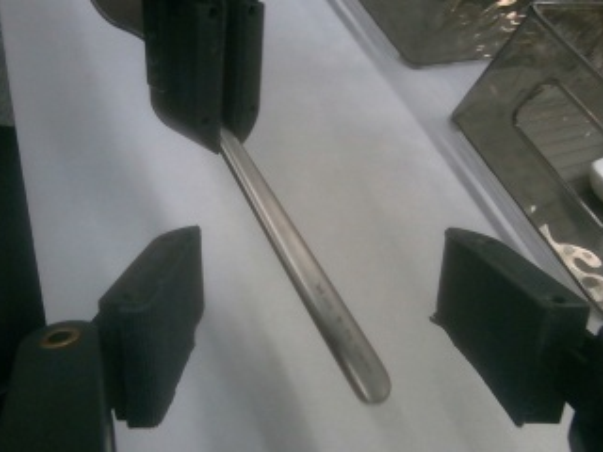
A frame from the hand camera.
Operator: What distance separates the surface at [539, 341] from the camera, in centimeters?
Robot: That's 7.2 centimeters.
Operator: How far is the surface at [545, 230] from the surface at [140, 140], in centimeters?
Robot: Roughly 22.0 centimeters in a straight line.
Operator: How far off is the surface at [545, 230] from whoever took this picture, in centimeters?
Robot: The surface at [545, 230] sits about 23.1 centimeters away.
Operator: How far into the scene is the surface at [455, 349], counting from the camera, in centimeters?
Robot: Depth: 18.4 centimeters.
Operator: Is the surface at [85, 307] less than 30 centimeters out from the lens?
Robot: Yes
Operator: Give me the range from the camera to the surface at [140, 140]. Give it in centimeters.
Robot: It's about 19.6 centimeters away.
